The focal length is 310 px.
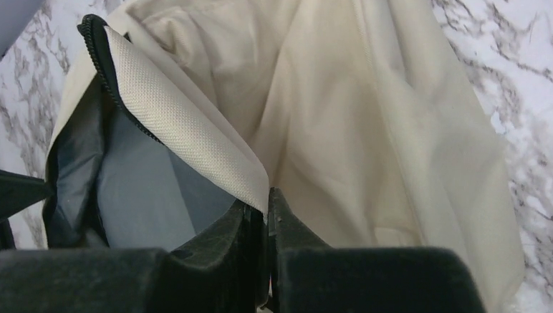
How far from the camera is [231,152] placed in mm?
128

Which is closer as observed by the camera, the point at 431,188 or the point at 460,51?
the point at 431,188

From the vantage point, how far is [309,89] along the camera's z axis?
0.242 metres

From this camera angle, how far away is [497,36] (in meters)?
0.219

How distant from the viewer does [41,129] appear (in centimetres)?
44.8

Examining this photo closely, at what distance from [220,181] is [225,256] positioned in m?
0.058

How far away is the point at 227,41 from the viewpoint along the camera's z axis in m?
0.251

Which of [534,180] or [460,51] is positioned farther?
[460,51]

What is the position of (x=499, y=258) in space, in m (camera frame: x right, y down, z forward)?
(0.144, 0.066, 0.198)

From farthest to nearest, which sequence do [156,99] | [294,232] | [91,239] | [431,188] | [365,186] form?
[91,239]
[365,186]
[431,188]
[156,99]
[294,232]

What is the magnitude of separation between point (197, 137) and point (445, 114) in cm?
16.5

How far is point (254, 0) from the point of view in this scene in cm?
26.0

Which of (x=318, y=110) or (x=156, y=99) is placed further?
(x=318, y=110)

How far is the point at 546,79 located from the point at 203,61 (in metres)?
0.240

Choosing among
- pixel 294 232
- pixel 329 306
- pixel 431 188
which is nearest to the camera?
pixel 329 306

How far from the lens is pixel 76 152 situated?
1.090 ft

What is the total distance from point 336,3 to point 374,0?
37mm

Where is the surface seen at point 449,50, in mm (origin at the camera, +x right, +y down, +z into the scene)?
(120, -74, 213)

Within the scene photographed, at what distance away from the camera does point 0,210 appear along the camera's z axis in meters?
0.316

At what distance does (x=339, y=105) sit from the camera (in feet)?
0.767

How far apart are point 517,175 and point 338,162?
120 millimetres

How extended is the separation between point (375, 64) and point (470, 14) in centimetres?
8.8

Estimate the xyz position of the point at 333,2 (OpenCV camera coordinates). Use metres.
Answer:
(0.045, -0.122, 0.243)
